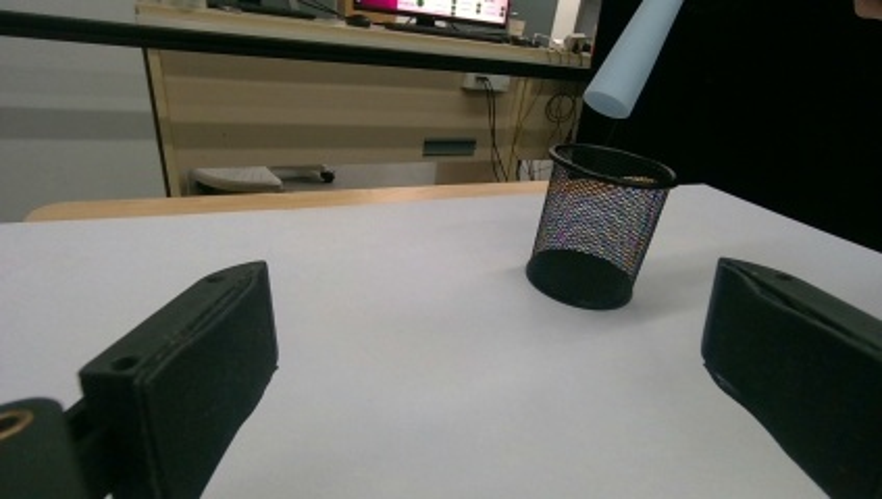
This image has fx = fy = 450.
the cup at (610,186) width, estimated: 3 in
